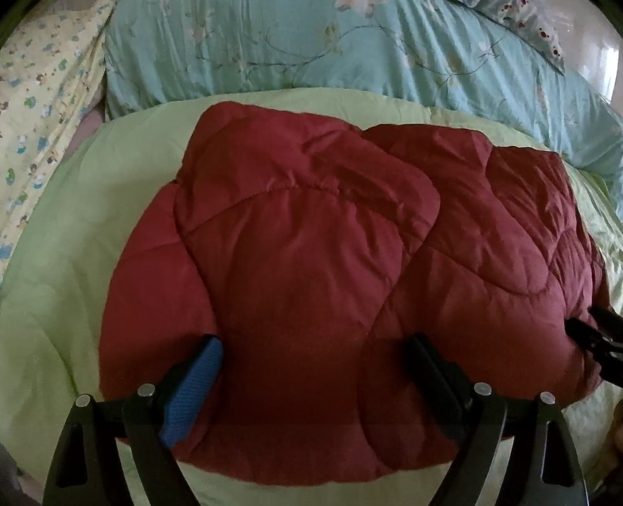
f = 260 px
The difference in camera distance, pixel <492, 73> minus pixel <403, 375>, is 22.2 cm.
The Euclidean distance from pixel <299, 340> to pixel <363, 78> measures 48.7 cm.
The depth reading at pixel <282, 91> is 45.0 cm.
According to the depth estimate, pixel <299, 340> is 10.5 cm from the camera.
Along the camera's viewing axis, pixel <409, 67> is 36.7 cm out.
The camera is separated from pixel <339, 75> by 40.7 cm.
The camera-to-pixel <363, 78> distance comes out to 40.5 cm.
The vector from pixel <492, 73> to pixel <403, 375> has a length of 56.3 cm.
